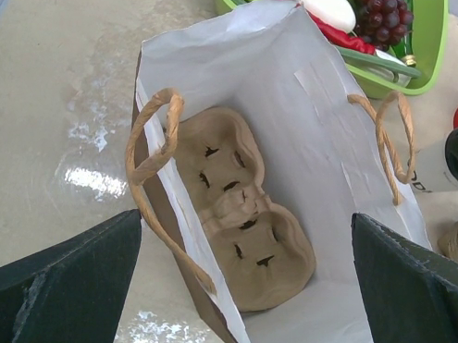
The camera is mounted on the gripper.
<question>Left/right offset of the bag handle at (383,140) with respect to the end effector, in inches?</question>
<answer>Around 3.1 inches to the right.</answer>
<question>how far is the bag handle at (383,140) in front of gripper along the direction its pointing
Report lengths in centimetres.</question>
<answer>The bag handle at (383,140): 6.9 centimetres.</answer>
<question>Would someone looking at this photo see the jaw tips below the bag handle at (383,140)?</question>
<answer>Yes.</answer>
